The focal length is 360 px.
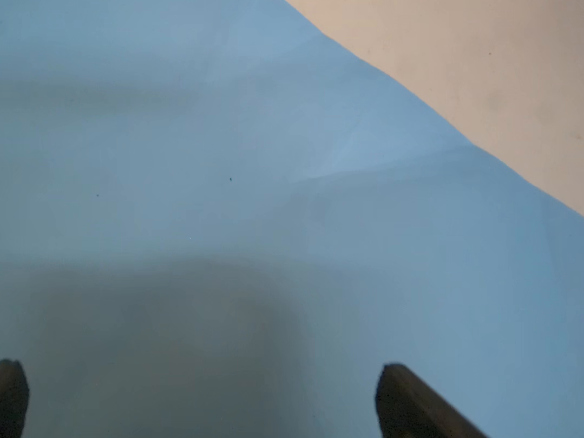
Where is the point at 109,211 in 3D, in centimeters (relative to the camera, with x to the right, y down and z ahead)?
(-7.9, -0.2, 14.4)

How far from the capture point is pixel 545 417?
16.2 cm

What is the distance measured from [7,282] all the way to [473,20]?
287mm

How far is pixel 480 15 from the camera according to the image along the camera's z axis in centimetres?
24.8

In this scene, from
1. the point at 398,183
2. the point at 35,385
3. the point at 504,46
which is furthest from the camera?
the point at 504,46

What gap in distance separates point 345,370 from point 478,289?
66mm

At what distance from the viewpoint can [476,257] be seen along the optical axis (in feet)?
0.59

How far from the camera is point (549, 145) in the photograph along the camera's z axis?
216 millimetres

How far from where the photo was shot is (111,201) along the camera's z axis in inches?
5.76

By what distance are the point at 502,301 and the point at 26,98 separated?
0.756 feet

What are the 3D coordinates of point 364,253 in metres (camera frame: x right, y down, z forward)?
(0.028, 0.013, 0.167)

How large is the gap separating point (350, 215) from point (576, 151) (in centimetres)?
12.6

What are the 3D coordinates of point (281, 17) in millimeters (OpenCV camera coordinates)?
(-6, -113, 211)

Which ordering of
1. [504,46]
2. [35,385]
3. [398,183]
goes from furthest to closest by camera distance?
[504,46], [398,183], [35,385]

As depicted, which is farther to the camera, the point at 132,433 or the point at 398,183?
the point at 398,183

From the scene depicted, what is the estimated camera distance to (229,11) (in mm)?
204

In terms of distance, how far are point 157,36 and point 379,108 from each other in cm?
12.6

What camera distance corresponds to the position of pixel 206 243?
151 millimetres

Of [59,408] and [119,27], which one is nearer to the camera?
[59,408]

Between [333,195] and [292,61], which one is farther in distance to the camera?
[292,61]

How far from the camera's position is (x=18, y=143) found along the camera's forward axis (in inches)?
5.66

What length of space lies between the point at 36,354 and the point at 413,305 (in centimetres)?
14.7

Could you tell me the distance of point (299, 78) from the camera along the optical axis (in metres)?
0.20
